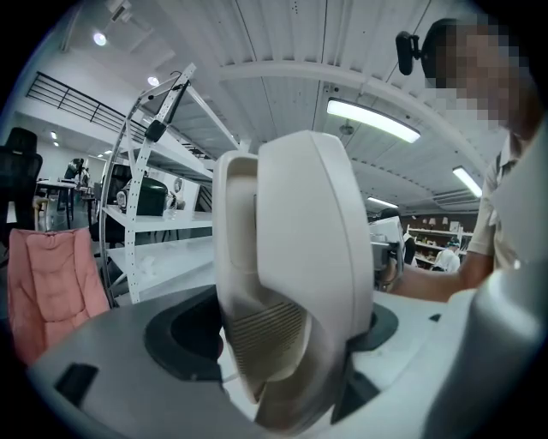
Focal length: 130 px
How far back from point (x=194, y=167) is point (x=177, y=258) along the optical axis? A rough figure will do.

Depth-wise, point (x=177, y=258) exceeds point (x=194, y=167) by 198 mm.

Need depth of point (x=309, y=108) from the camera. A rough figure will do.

In camera coordinates, point (x=309, y=108) has a depth of 1566 mm.

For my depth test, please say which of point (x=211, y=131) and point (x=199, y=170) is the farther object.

Of the two, point (x=211, y=131) and point (x=199, y=170), the farther is point (x=211, y=131).

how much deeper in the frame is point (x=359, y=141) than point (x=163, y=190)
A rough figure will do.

The camera's distance to point (x=359, y=141) is greater than its distance to point (x=163, y=190) by 1223 mm.

